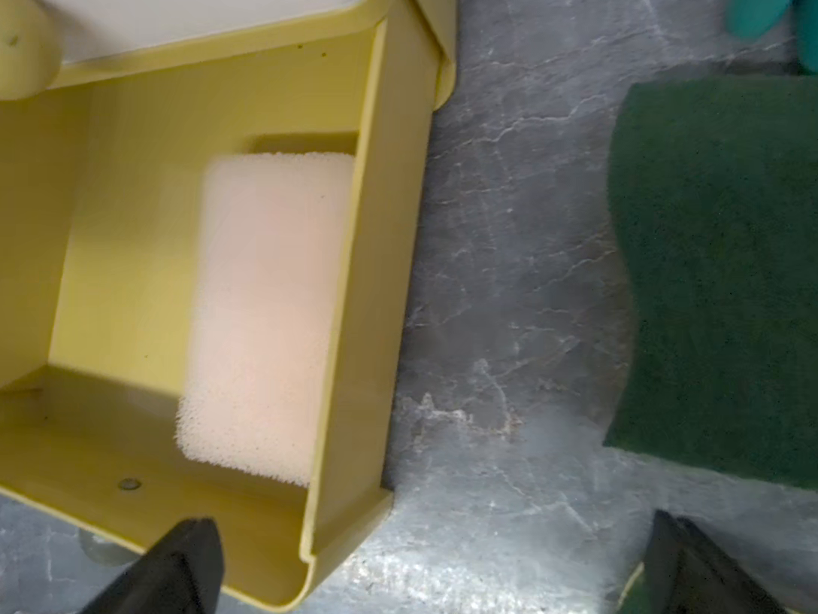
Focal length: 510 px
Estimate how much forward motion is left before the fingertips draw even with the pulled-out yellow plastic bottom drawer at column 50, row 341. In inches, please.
5.9

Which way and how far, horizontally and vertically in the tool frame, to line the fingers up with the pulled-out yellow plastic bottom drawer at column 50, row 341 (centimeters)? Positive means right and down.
[-19.4, 6.0]

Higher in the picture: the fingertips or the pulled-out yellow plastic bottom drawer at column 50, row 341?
the pulled-out yellow plastic bottom drawer at column 50, row 341

